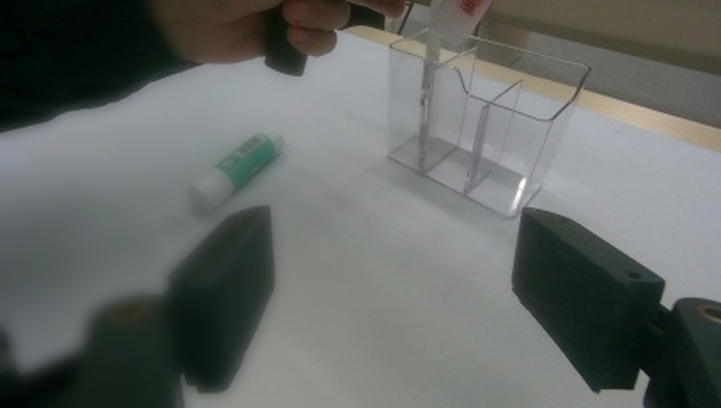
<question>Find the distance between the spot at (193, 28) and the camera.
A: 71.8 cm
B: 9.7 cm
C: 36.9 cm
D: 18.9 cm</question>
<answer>D</answer>
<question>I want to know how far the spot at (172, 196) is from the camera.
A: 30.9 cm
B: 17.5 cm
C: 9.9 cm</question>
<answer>A</answer>
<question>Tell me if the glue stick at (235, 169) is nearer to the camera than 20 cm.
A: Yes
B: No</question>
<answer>B</answer>
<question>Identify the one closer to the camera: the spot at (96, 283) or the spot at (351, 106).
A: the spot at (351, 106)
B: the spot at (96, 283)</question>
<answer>B</answer>
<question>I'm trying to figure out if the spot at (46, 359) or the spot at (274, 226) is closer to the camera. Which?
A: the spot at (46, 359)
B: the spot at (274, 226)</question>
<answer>A</answer>
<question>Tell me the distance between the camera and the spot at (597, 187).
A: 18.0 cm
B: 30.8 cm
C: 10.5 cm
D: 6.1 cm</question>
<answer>B</answer>
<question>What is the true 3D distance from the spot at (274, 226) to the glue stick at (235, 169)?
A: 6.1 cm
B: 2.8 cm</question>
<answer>A</answer>
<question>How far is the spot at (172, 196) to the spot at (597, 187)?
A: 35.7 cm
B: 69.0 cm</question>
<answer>A</answer>
